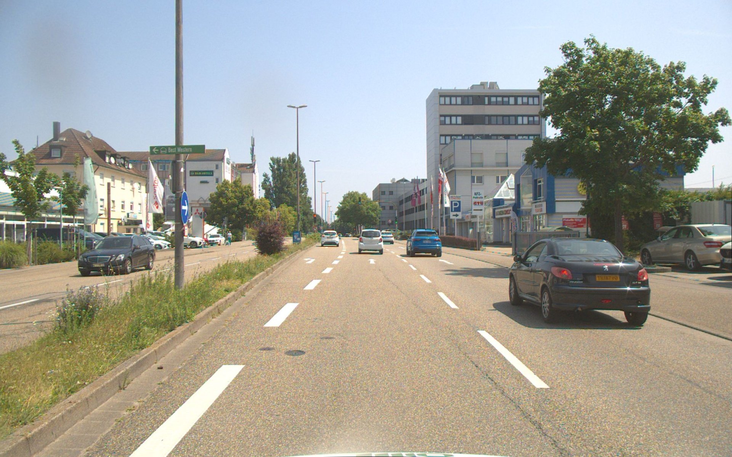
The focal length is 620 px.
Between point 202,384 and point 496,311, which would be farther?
point 496,311

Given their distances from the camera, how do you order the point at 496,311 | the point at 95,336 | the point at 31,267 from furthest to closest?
1. the point at 31,267
2. the point at 496,311
3. the point at 95,336

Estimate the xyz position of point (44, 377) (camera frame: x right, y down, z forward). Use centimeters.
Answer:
(-322, 143, 604)

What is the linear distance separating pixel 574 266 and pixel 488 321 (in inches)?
80.0

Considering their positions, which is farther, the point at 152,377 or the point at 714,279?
the point at 714,279

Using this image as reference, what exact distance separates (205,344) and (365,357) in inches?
96.0

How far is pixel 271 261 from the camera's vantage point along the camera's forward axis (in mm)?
24886

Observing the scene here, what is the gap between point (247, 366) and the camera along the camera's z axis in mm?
7210

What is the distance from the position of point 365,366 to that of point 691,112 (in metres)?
18.7

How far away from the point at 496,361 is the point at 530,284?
4188mm

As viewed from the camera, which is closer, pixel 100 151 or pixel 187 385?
pixel 187 385

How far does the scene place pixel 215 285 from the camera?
13.1 m

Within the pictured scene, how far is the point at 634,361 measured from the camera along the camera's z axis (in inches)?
296

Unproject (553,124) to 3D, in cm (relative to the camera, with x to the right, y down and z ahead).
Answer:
(726, -383, 2465)

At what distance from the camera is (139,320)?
7836mm

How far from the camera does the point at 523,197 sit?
55575 millimetres

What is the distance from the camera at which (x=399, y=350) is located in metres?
8.13

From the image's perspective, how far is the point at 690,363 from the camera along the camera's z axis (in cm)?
749

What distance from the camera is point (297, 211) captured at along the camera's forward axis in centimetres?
4544

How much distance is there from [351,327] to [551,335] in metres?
3.17

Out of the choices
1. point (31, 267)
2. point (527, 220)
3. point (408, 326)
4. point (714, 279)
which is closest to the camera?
point (408, 326)

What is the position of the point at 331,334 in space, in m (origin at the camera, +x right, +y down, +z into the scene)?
(-0.62, 1.59, 9.31)

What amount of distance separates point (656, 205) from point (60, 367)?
20.7 meters
